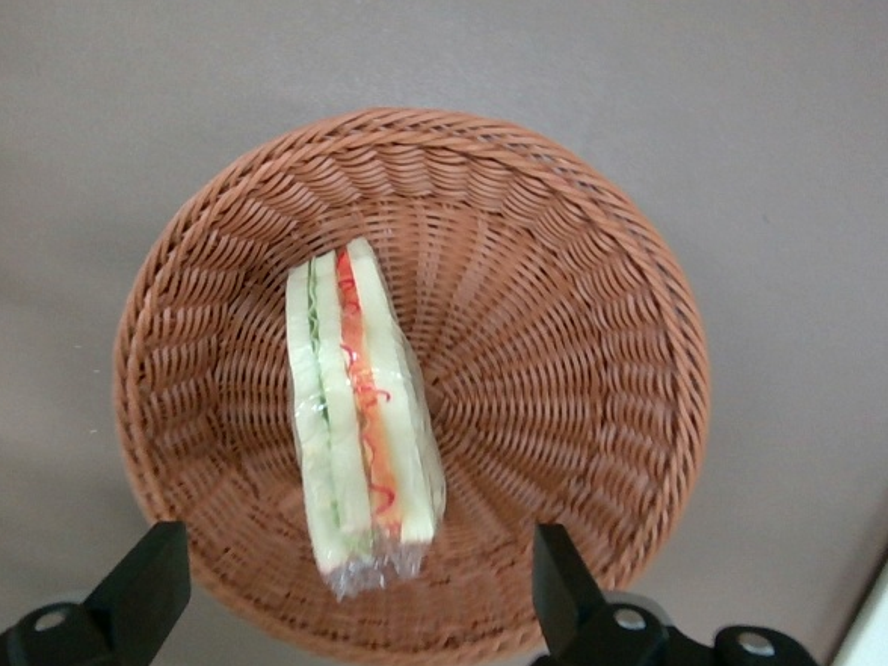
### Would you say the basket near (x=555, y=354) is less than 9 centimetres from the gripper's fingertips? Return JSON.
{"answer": false}

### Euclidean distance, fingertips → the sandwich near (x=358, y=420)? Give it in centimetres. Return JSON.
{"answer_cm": 8.2}

